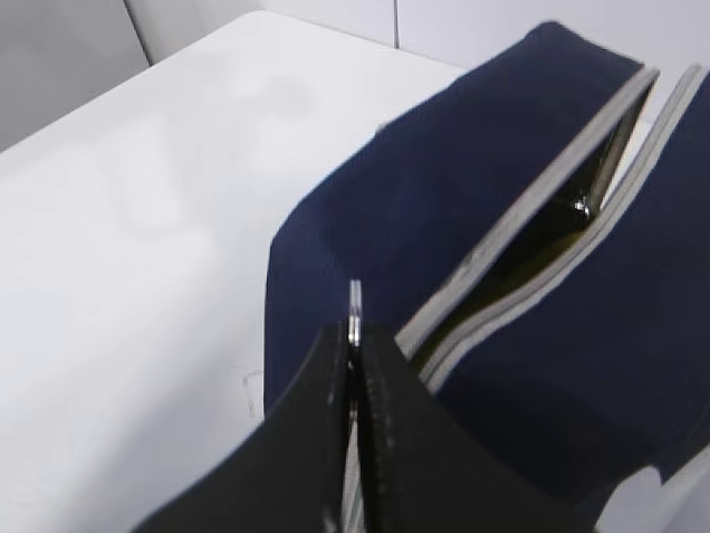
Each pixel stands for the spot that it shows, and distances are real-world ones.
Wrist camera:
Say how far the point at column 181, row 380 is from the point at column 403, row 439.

~351 mm

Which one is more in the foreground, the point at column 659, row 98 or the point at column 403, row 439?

Going with the point at column 403, row 439.

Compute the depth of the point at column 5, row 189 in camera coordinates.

The camera is 561 mm from the point at column 5, row 189.

